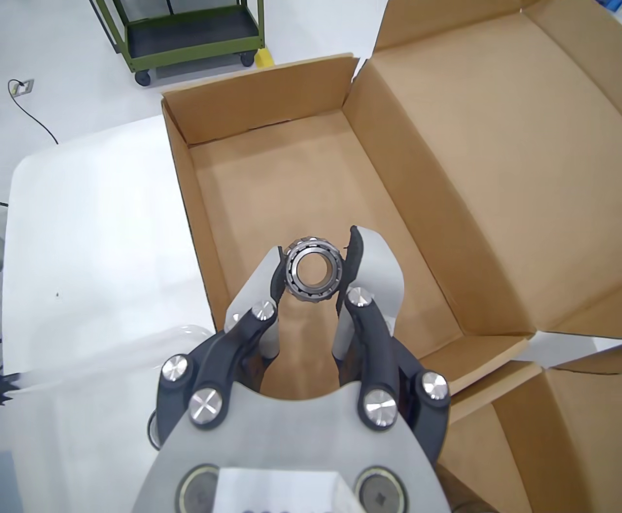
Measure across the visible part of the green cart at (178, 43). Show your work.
Actual size ≈ 63.1 cm
Endpoints: (114, 43), (264, 43)
Apparent size = 264 - 114 = 150 px
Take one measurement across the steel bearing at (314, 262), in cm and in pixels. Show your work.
Actual size ≈ 3.4 cm
Endpoints: (314, 237), (314, 301)
Apparent size = 301 - 237 = 64 px
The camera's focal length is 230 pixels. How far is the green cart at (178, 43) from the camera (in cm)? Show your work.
Depth = focal length × actual size / apparent size = 230 × 63.1 / 150 = 96.8 cm
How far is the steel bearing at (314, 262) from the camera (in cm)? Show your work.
Depth = focal length × actual size / apparent size = 230 × 3.4 / 64 = 12.2 cm
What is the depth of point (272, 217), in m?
0.243
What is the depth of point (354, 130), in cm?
28.1
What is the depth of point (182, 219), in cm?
24.5
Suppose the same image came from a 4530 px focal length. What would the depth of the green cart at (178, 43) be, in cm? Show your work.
Depth = focal length × actual size / apparent size = 4530 × 63.1 / 150 = 1905.6 cm
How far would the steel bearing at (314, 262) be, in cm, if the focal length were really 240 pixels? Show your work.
Depth = focal length × actual size / apparent size = 240 × 3.4 / 64 = 12.8 cm
